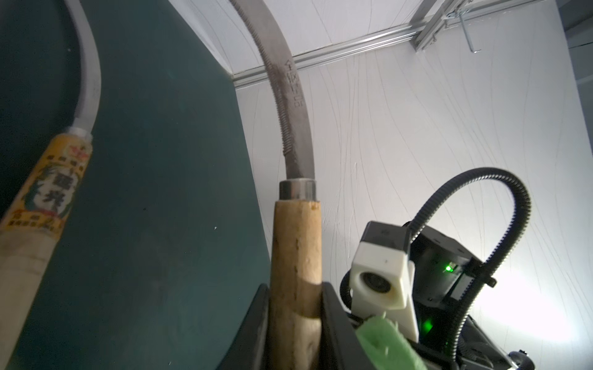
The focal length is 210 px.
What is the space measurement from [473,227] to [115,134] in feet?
2.651

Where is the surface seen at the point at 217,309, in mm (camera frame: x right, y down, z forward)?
(-106, 169, 288)

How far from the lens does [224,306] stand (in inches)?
12.13

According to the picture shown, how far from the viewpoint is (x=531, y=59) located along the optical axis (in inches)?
22.72

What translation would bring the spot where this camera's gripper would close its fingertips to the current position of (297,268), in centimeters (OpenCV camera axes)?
(0.1, -2.3, -2.6)

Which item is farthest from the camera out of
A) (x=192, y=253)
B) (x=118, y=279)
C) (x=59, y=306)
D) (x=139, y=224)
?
(x=192, y=253)

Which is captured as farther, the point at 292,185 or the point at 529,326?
the point at 529,326

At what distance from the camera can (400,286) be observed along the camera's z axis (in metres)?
0.114

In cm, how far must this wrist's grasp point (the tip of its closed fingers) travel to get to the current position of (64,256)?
15.1

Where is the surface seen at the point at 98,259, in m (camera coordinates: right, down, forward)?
(-0.143, 0.054, 0.151)

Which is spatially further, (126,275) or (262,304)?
(126,275)

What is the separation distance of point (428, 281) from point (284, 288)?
0.182 metres

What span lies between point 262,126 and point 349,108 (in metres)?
0.266

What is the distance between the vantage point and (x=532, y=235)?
0.586 metres

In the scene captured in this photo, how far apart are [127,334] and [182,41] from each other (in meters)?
0.380

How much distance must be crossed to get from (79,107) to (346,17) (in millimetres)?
559

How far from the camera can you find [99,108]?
0.572ft

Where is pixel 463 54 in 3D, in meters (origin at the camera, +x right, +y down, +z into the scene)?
(0.483, -0.337, 0.591)

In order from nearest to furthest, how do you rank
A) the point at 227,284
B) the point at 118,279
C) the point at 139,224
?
the point at 118,279, the point at 139,224, the point at 227,284

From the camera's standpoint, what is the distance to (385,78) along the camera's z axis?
2.003 ft

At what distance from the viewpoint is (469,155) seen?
0.593m

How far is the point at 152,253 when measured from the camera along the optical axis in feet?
0.654

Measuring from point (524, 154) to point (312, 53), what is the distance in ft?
2.155

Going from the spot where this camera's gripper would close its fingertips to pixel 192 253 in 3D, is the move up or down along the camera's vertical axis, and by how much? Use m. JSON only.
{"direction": "down", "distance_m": 0.036}

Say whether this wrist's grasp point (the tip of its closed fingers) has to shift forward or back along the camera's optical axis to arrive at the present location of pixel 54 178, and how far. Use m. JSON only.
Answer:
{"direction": "forward", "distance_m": 0.025}

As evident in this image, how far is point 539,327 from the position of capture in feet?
1.916
